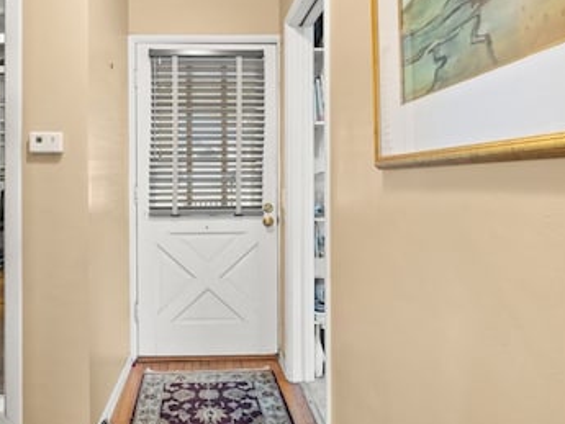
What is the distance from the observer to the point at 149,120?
3.01 m

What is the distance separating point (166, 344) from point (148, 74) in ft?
5.92

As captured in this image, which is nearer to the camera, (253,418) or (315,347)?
(253,418)

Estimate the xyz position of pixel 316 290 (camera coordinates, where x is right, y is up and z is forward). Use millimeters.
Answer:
(202, -517, 3273)

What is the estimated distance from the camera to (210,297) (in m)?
3.19

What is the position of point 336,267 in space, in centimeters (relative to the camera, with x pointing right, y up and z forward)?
(19, -21, 185)

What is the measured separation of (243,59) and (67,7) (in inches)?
54.5

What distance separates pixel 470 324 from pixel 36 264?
1.70 m

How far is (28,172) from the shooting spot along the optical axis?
1904mm

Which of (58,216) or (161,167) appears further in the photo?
(161,167)

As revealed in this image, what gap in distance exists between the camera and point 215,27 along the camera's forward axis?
3.01m

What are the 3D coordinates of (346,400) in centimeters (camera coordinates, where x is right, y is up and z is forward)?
(21, -66, 177)

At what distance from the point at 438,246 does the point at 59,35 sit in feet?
5.66

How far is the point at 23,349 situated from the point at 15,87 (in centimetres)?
113

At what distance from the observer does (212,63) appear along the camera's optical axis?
306cm

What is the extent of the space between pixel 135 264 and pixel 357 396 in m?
1.88

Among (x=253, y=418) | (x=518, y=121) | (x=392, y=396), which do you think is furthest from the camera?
(x=253, y=418)

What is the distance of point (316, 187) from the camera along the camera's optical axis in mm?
3311

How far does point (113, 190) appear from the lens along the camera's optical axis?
257 centimetres

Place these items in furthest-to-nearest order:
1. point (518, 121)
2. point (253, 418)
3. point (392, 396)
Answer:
point (253, 418) > point (392, 396) > point (518, 121)

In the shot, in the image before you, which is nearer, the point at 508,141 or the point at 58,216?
the point at 508,141

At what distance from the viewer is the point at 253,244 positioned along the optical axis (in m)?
3.22

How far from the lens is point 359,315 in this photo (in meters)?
1.62
